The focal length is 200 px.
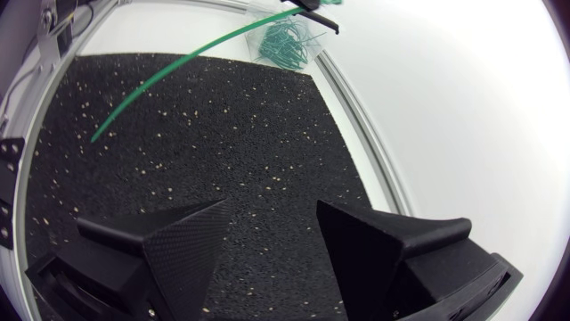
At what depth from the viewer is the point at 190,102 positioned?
0.30 m

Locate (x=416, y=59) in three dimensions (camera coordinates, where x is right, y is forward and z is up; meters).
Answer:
(0.329, 0.357, 0.214)

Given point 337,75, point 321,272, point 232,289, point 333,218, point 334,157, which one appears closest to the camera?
point 333,218

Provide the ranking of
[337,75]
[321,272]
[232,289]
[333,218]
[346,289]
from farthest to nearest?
[337,75]
[321,272]
[232,289]
[333,218]
[346,289]

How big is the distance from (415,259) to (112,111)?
0.35 m

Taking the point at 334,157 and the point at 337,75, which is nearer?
the point at 334,157

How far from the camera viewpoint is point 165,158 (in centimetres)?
23.8

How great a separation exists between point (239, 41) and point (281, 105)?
254 millimetres

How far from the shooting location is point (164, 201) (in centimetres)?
21.1

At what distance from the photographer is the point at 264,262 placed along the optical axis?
0.731ft

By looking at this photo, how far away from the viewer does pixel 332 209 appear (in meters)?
0.09

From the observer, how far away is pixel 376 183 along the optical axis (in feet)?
1.37

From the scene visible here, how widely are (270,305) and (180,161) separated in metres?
0.22

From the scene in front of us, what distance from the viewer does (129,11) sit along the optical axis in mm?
375

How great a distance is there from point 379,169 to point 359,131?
0.11 meters

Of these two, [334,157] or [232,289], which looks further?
[334,157]

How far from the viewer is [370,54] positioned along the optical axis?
47.6 cm

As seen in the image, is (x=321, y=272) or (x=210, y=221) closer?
(x=210, y=221)

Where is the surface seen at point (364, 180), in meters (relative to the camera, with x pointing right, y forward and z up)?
(0.189, 0.402, -0.065)

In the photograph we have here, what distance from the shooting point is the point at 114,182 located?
18.9cm

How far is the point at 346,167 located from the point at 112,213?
393 millimetres

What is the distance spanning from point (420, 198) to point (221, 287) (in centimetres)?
43.5

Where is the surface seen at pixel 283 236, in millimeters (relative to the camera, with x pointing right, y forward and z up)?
(10, 253, -115)
